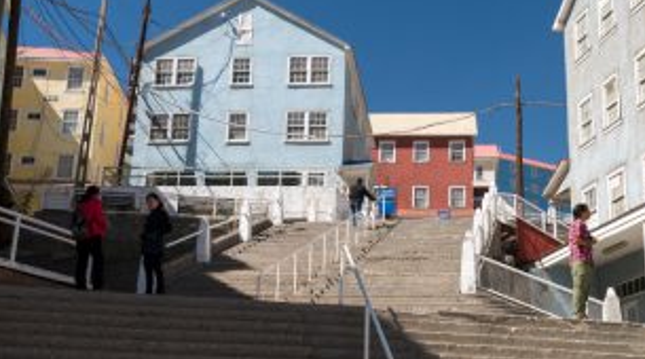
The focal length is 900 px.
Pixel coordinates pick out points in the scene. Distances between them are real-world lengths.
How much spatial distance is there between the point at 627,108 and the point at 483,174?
4334 cm

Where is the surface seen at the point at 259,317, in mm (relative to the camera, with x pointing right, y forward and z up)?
(-786, 11306, -1727)

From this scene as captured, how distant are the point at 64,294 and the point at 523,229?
600 inches

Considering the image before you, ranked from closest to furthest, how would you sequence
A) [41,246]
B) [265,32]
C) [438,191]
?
[41,246]
[265,32]
[438,191]

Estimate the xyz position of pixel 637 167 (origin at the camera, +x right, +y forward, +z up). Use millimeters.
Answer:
(7932, 22360, 292)

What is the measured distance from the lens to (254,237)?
23817mm

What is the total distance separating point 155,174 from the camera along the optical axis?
3899cm

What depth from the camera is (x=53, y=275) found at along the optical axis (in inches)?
569

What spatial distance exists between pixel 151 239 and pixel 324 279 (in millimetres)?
4478

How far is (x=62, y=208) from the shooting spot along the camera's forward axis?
99.9 feet

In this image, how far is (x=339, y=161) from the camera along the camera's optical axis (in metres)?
38.7

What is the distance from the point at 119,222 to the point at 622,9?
582 inches

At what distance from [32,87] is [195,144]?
17.9 metres

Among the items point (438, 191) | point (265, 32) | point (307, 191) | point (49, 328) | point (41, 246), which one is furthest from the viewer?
point (438, 191)

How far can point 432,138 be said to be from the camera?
5508 centimetres

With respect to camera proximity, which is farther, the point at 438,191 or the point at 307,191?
the point at 438,191

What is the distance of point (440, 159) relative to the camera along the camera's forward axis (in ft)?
180

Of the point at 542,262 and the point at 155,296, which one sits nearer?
the point at 155,296

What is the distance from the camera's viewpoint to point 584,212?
43.8ft

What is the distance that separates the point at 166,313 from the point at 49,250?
10.4 meters

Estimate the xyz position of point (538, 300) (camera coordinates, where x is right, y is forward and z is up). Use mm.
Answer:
(4091, 16934, -2305)

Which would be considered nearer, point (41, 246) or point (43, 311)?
point (43, 311)

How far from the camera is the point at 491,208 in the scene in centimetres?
2188
